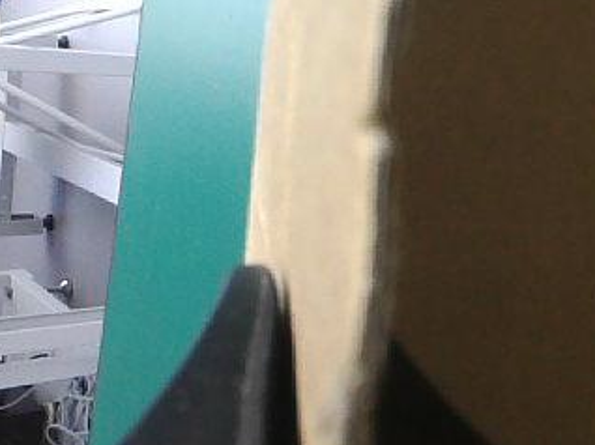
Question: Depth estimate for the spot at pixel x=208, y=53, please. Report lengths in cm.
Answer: 50.1 cm

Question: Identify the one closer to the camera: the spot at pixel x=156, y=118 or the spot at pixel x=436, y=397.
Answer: the spot at pixel x=436, y=397

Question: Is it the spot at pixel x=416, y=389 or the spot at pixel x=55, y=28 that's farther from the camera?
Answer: the spot at pixel x=55, y=28

